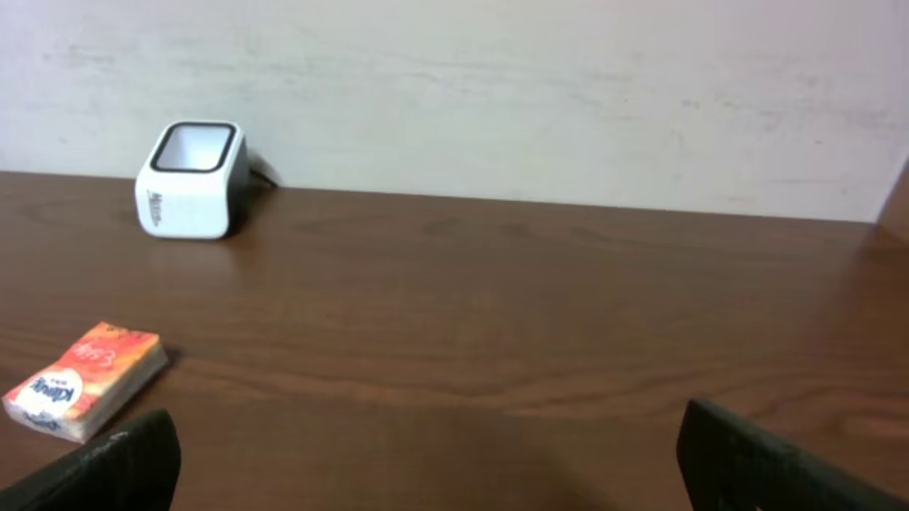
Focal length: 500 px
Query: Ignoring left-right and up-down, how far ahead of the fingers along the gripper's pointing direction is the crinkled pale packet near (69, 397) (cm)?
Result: 14.8 cm
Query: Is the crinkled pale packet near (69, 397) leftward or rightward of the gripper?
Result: Left
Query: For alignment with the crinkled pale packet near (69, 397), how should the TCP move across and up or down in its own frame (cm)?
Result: 19.8 cm left and 10.8 cm down
